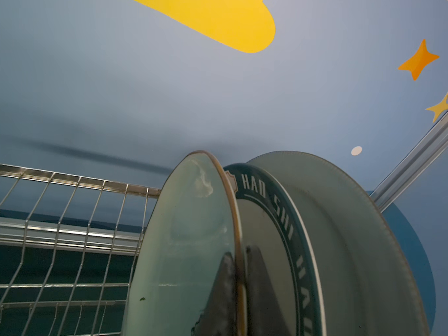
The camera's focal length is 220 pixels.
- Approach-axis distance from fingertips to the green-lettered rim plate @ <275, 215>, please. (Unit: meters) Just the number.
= 0.05
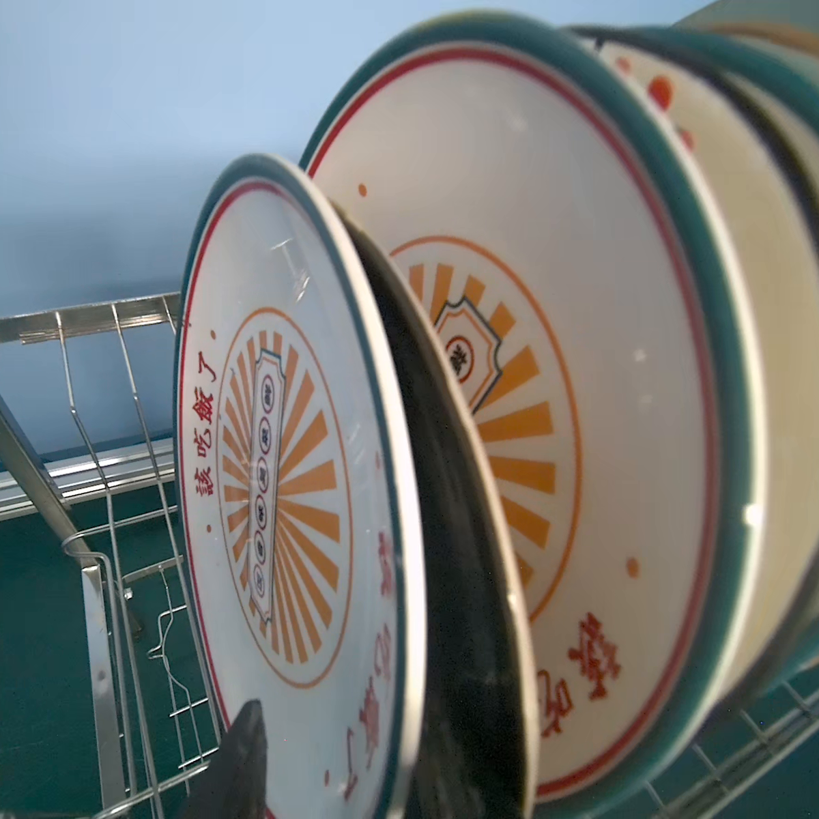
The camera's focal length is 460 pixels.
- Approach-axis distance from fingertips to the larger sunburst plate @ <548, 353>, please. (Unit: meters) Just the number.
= 0.03
